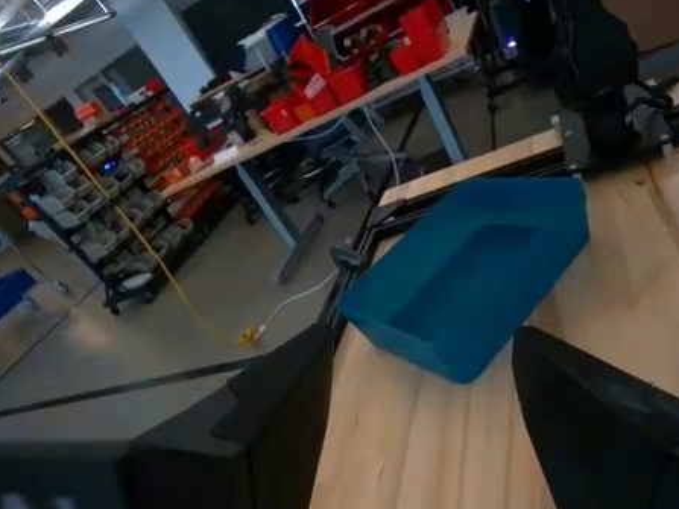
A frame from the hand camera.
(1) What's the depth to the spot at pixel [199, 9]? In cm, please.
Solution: 506.0 centimeters
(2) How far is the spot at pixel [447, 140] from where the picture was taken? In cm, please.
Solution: 275.7 centimeters
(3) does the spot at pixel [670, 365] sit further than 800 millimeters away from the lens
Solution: no
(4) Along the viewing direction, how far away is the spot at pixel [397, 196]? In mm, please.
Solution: 896 millimeters
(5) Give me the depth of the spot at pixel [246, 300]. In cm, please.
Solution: 337.0 centimeters
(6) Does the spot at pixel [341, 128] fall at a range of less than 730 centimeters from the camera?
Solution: yes
